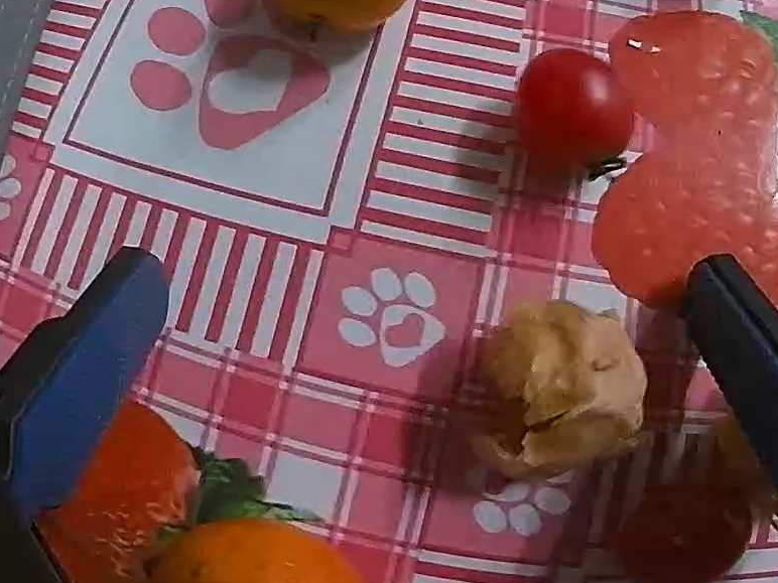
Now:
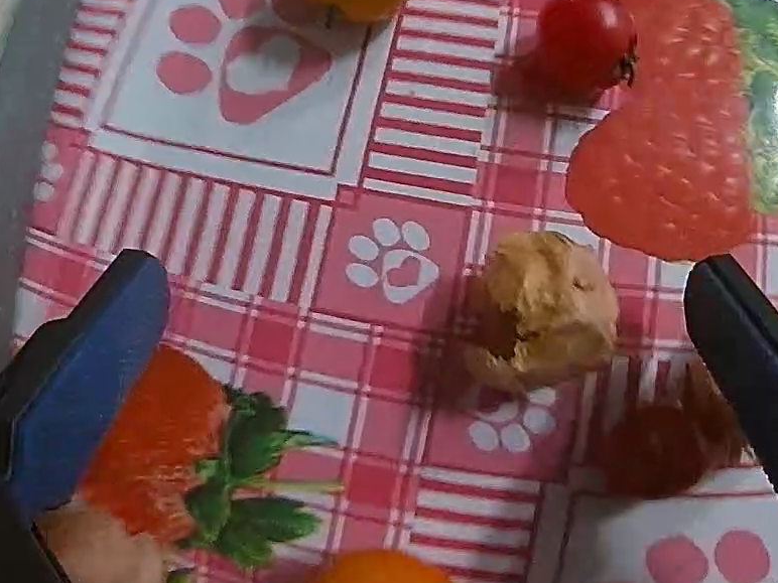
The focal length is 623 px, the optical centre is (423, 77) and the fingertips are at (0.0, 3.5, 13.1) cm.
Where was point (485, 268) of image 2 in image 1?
[496, 333]
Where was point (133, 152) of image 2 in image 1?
[100, 173]
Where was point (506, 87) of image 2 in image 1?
[528, 121]
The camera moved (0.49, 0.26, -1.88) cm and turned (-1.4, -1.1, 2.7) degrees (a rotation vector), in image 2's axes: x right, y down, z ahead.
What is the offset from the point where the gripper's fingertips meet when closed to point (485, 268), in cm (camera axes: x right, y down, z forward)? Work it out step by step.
Same point in image 1: (496, 333)
Lens distortion: too large to triangulate
Estimated depth: about 11.7 cm
Right of the camera = (x - centre x) * depth / focal length = (485 - 423) * 11.7 / 623 = 1.2 cm
Down from the camera = (y - centre y) * depth / focal length = (268 - 77) * 11.7 / 623 = 3.6 cm
From the fingertips = (right, down, depth) - fingertips = (1.2, 3.6, 11.7) - (0.0, 3.5, 13.1) = (1.2, 0.1, -1.4) cm
Would closing now pinch that exact spot? yes
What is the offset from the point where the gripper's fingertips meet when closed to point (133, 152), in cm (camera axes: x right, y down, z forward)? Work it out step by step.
Same point in image 1: (100, 173)
Lens distortion: too large to triangulate
Estimated depth: about 14.2 cm
Right of the camera: about -7.2 cm
Down from the camera: about 1.9 cm
From the fingertips = (right, down, depth) - fingertips = (-7.2, 1.9, 14.2) - (0.0, 3.5, 13.1) = (-7.2, -1.6, 1.1) cm
Would closing now pinch that exact spot? no
